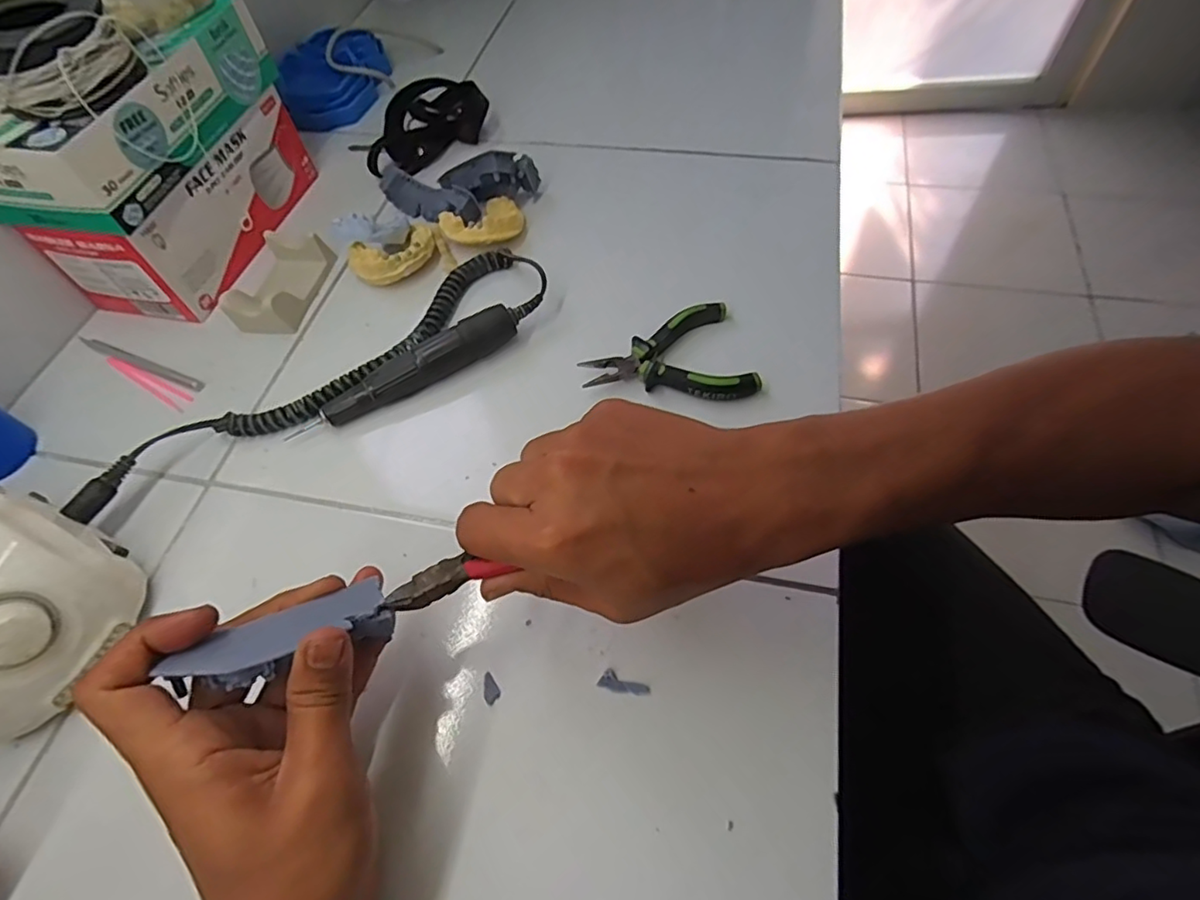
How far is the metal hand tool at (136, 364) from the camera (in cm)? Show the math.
Edge pixels: (79, 338), (203, 388)
Actual size across the view ≈ 10.6 cm
Size in pixels = √((203 - 79)² + (388 - 338)²) = 134 px
Focal length ≈ 590 px
Depth = focal length · actual size / size in pixels = 590 · 10.6 / 134 = 46.7 cm
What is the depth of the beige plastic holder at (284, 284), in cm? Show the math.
Edge pixels: (317, 235), (245, 332)
Actual size across the view ≈ 9.9 cm
Size in pixels = √((317 - 245)² + (332 - 235)²) = 121 px
Depth = focal length · actual size / size in pixels = 590 · 9.9 / 121 = 48.3 cm
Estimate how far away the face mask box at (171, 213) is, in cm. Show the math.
Edge pixels: (66, 277), (309, 154)
Actual size across the view ≈ 23.4 cm
Size in pixels = √((309 - 66)² + (277 - 154)²) = 272 px
Depth = focal length · actual size / size in pixels = 590 · 23.4 / 272 = 50.8 cm
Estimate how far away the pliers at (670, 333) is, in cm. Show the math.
Edge pixels: (583, 384), (727, 313)
Actual size across the view ≈ 11.4 cm
Size in pixels = √((727 - 583)² + (384 - 313)²) = 161 px
Depth = focal length · actual size / size in pixels = 590 · 11.4 / 161 = 41.8 cm
